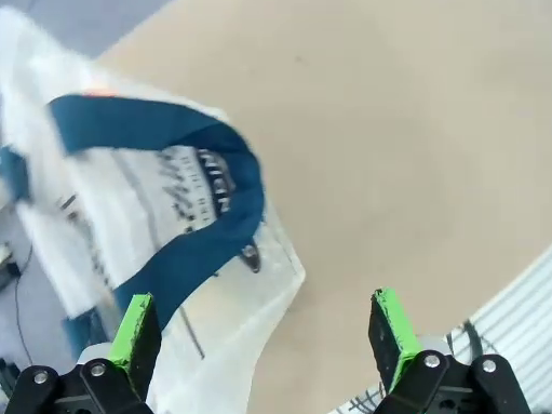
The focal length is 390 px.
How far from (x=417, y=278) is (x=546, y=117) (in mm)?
290

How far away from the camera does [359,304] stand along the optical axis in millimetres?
473

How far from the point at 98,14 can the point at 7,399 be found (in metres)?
1.900

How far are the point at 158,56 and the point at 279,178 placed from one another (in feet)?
0.786

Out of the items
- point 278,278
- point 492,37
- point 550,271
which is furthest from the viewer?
point 550,271

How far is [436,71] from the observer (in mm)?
460

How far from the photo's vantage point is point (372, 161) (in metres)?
0.470

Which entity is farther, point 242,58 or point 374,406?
point 374,406

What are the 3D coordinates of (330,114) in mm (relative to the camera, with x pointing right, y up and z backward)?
(67, 115, -475)

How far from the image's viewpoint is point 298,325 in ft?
1.578

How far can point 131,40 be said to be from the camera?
50.2 cm

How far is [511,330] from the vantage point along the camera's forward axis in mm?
583

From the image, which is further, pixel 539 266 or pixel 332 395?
pixel 539 266

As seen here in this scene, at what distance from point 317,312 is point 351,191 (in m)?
0.156

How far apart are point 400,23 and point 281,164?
249 mm

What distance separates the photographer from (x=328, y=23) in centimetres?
47.4

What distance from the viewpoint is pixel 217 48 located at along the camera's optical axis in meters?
0.489

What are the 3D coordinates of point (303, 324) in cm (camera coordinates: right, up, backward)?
(3.5, -14.9, -48.1)

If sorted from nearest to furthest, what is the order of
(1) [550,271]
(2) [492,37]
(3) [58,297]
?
(2) [492,37] < (1) [550,271] < (3) [58,297]

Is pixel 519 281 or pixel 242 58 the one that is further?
pixel 519 281

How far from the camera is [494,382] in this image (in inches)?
3.41

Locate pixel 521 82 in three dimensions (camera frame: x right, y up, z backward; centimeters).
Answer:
(33.8, 16.9, -44.6)

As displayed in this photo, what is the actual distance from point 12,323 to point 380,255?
5.893 ft
